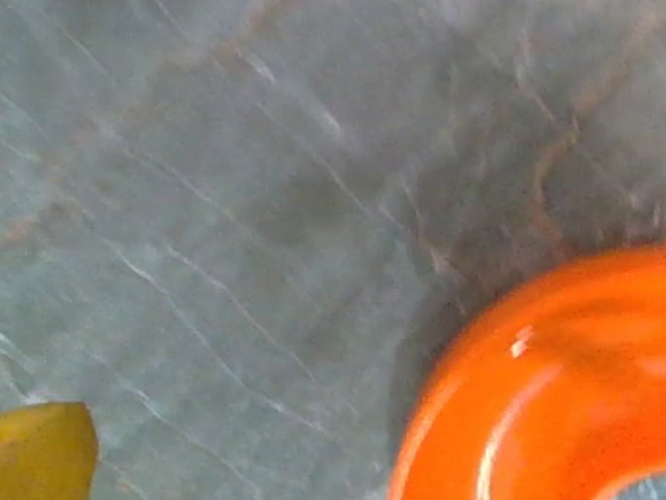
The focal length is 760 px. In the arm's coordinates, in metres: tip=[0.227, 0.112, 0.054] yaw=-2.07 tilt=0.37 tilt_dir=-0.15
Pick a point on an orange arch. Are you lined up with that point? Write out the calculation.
Orange arch: pixel (593, 413)
Going straight down, the gripper lands at: (467, 363)
Offset right in the image ≈ 0.020 m
Offset up in the image ≈ -0.010 m
Image right, in the arm's axes = (cos(yaw), sin(yaw)) = (cos(-2.07), sin(-2.07)) = (-0.479, -0.878)
Image up, in the arm's axes = (-sin(yaw), cos(yaw)) = (0.878, -0.479)
Move = offset right · image right + offset up · image up = 0.020 · (-0.479, -0.878) + (-0.010) · (0.878, -0.479) = (-0.018, -0.013) m
New position = tip + move = (0.227, 0.112) + (-0.018, -0.013) = (0.209, 0.099) m
Distance to move = √((-0.018)² + (-0.013)²) = 0.022 m
Lined up (within 0.02 m)? 0.022 ≥ 0.02, so no
